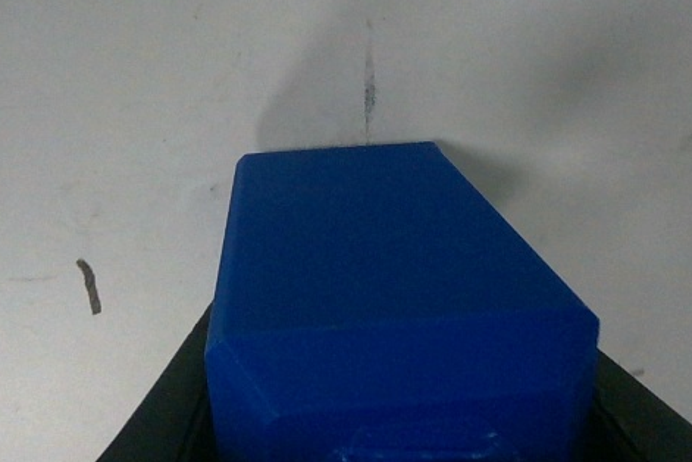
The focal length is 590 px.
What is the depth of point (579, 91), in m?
0.140
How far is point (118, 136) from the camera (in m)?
0.137
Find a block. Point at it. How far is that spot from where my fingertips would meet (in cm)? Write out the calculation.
Where the fingertips would meet: at (347, 303), depth ≈ 10.0 cm
Block: at (400, 356), depth ≈ 6.2 cm
Ahead = object depth - fingertip depth = 6.2 - 10.0 = -3.8 cm
Right of the fingertips ≈ 0.3 cm
Down from the fingertips ≈ -0.3 cm
Total distance = √(ahead² + right² + down²) = √((-3.8)² + 0.3² + (-0.3)²) = 3.8 cm
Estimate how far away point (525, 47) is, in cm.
13.6
